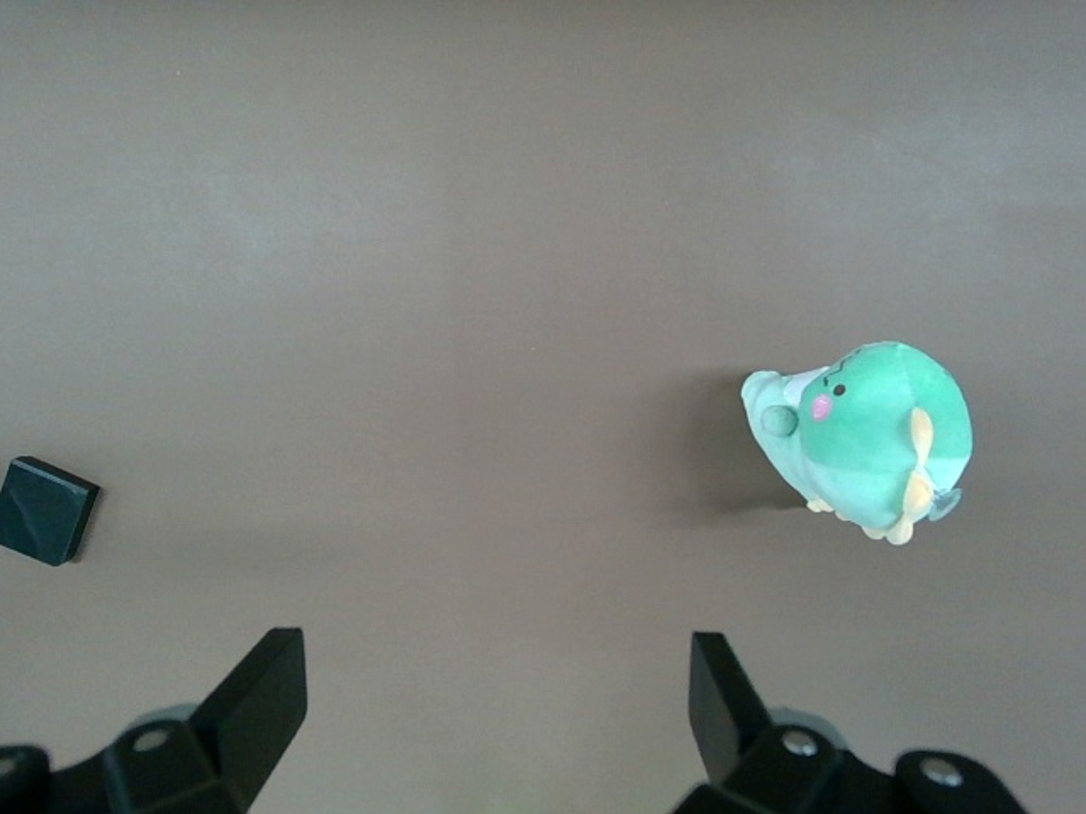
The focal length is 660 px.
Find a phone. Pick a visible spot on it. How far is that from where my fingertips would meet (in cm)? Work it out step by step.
Where the fingertips would meet: pixel (504, 648), depth ≈ 16.4 cm
Phone: pixel (50, 507), depth ≈ 59.0 cm
Ahead = object depth − fingertip depth = 59.0 − 16.4 = 42.6 cm
Right of the fingertips ≈ -44.0 cm
Down from the fingertips ≈ 2.9 cm
Total distance = √(ahead² + right² + down²) = √(42.6² + (-44.0)² + 2.9²) = 61.3 cm
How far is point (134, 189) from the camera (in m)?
0.56
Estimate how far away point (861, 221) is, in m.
0.55
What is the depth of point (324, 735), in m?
0.65
